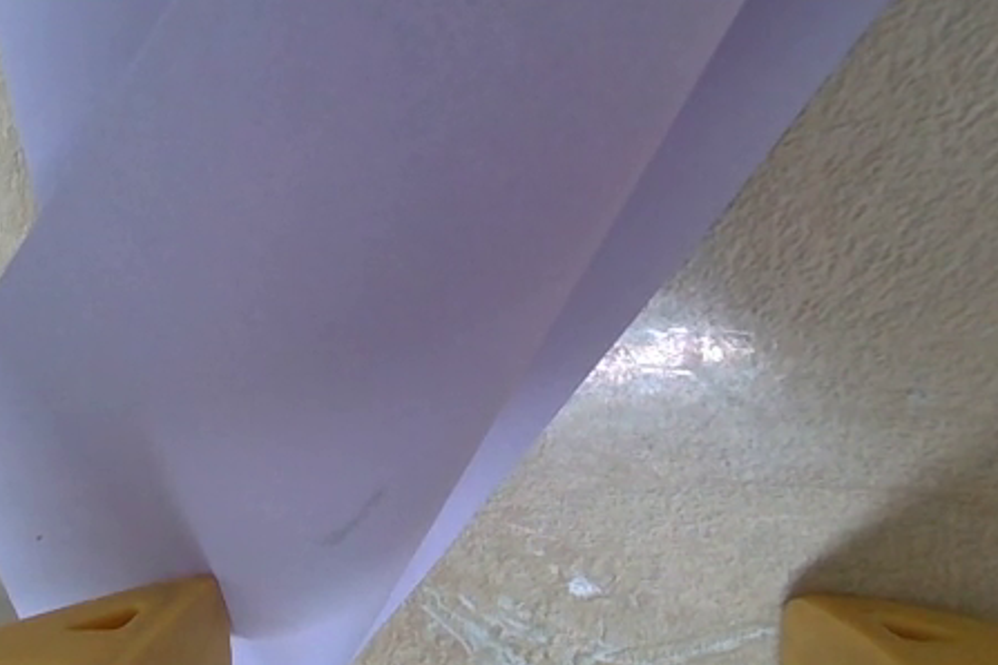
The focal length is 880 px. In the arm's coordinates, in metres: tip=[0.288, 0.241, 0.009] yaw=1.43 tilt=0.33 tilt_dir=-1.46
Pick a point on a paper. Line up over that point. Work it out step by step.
Paper: at (405, 172)
Going straight down, the gripper lands at: (534, 574)
Gap right in the picture: about -0.008 m
Gap up in the picture: about 0.050 m
Picture right, in the arm's axes = (cos(yaw), sin(yaw)) = (cos(1.43), sin(1.43)) = (0.140, 0.990)
Picture up, in the arm's axes = (-sin(yaw), cos(yaw)) = (-0.990, 0.140)
Move = gap right * picture right + gap up * picture up = -0.008 * (0.140, 0.990) + 0.050 * (-0.990, 0.140) = (-0.051, -0.001) m
New position = tip + move = (0.288, 0.241) + (-0.051, -0.001) = (0.237, 0.240) m
Distance to move = sqrt((-0.051)^2 + (-0.001)^2) = 0.051 m
Lined up to begin with (within 0.02 m)? 0.051 >= 0.02, so no
